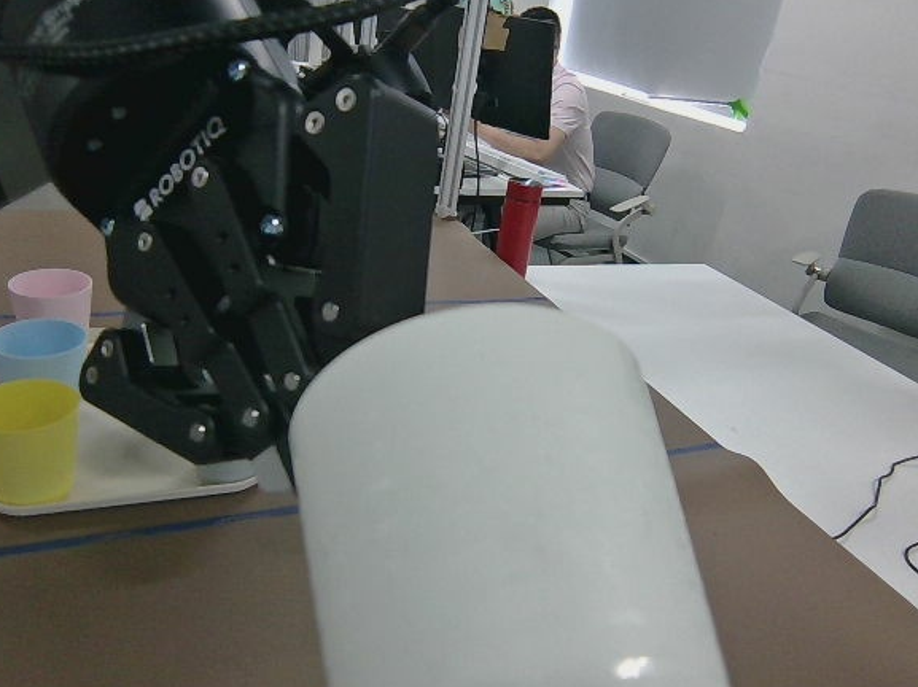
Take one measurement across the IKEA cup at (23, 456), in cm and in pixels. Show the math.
Actual span ≈ 9.8 cm
Edges: (23, 380), (23, 504)
Span in pixels = 504 - 380 = 124 px
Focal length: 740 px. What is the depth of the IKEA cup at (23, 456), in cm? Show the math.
Depth = focal length · actual span / span in pixels = 740 · 9.8 / 124 = 58.5 cm
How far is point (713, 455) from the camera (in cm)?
79.7
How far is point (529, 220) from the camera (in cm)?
132.3
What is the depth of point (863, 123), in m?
2.668
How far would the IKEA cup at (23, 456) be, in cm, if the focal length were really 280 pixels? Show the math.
Depth = focal length · actual span / span in pixels = 280 · 9.8 / 124 = 22.1 cm
